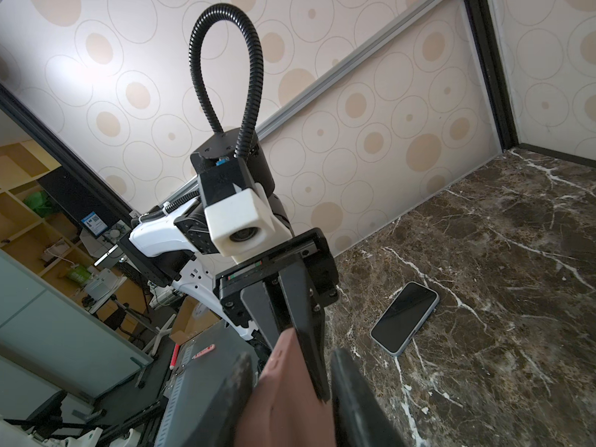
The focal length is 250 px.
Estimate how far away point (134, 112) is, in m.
0.647
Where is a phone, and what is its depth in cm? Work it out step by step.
Pixel: (401, 320)
Edge pixels: (381, 346), (426, 287)
Apparent size = √((426 − 381)² + (346 − 287)²) = 74 px
True size ≈ 15.1 cm
Depth = focal length × true size ÷ apparent size = 250 × 15.1 ÷ 74 = 51.0 cm
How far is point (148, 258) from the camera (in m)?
0.454
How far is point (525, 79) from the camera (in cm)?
60.1
